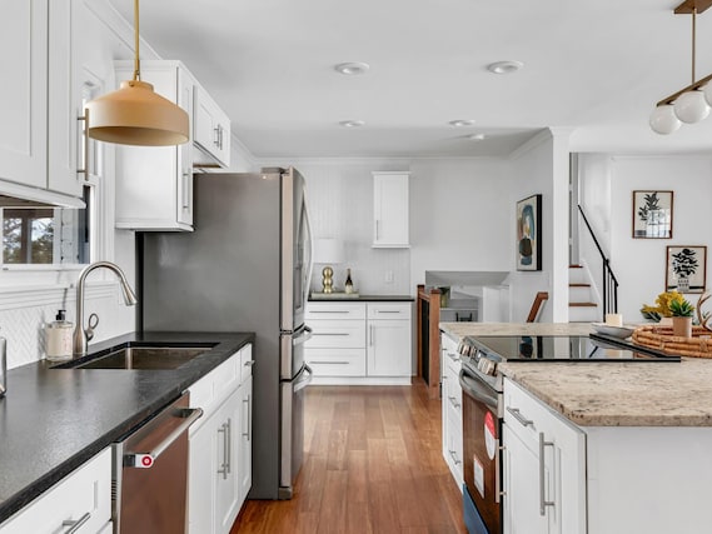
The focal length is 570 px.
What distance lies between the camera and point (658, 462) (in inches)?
54.2

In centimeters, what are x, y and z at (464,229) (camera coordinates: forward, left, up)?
(654, -124, 43)

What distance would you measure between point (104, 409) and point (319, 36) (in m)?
2.32

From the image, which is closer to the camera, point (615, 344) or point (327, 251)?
point (615, 344)

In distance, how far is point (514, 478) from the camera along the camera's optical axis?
1912 mm

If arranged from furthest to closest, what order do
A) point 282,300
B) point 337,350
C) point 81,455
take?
point 337,350, point 282,300, point 81,455

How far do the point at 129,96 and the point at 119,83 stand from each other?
1.33 m

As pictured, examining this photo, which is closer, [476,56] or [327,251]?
[476,56]

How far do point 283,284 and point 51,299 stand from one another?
3.79 feet

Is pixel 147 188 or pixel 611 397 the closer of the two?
pixel 611 397

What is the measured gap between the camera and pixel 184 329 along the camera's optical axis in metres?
3.02

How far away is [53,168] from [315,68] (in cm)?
223

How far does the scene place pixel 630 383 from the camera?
5.46 feet

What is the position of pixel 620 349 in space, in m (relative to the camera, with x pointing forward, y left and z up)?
(2.27, -1.03, -0.32)

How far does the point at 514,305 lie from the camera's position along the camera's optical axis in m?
6.34

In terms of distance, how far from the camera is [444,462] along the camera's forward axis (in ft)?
11.8

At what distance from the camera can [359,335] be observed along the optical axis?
5.92m

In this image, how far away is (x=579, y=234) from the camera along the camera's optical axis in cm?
756

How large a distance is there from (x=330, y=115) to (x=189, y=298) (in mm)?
2243

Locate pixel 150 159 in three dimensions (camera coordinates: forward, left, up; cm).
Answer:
(266, 96, 51)

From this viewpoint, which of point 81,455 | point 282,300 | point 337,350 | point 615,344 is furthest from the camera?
point 337,350

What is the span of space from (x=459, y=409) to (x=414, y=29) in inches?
76.3

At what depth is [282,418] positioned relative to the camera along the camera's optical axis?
306 cm
